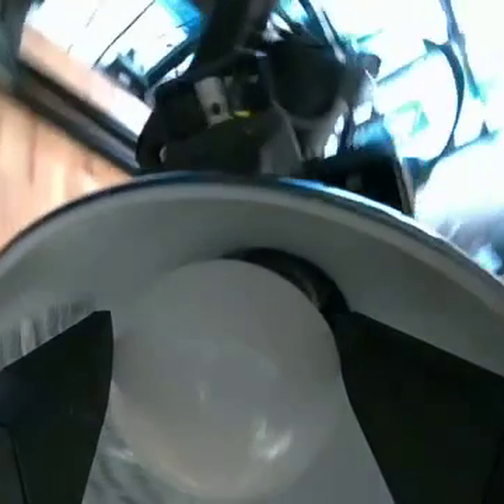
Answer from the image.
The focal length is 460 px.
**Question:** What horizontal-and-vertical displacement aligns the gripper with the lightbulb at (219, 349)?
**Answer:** 0.003 metres to the left / 0.003 metres down

